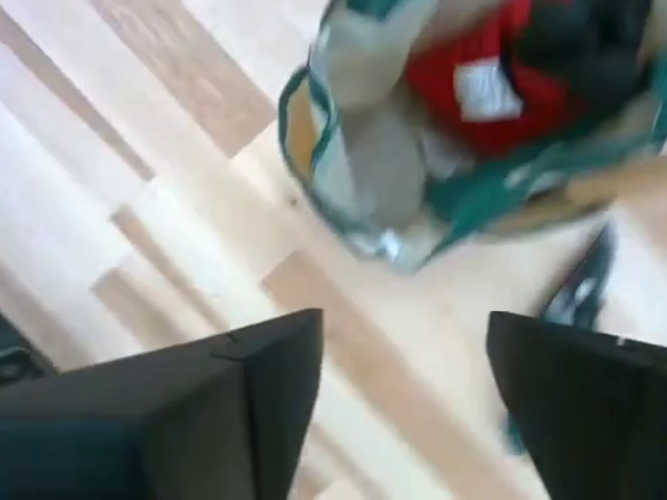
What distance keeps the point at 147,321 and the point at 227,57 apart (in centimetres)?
18.5

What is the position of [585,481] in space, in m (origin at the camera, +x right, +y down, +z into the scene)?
(0.041, 0.037, 0.069)

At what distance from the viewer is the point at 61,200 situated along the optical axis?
31.2 cm

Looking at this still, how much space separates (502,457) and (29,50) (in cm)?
42.1

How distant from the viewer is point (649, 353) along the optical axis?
64 millimetres

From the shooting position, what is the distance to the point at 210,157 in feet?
1.009

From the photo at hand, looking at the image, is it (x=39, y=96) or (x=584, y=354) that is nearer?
(x=584, y=354)

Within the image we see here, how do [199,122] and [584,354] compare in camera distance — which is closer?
[584,354]

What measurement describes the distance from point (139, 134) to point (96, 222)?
66 mm

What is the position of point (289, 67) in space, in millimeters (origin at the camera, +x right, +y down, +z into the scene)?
(-29, -122, 303)

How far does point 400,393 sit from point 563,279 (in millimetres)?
137

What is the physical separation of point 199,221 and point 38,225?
10.8 cm

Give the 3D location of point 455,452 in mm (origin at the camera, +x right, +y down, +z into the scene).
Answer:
(85, 141, 307)

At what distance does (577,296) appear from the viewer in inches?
11.57

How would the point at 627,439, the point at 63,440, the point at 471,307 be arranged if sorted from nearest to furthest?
the point at 63,440
the point at 627,439
the point at 471,307

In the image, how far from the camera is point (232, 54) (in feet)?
0.998

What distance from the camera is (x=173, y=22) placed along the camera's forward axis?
30.4cm

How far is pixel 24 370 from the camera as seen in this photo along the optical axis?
0.978 feet

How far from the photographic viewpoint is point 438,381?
0.306 m

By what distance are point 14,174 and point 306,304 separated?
213 millimetres

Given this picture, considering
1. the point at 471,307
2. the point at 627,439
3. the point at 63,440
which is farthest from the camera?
the point at 471,307

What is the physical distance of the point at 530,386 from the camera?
0.279 ft

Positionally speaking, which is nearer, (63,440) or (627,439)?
(63,440)
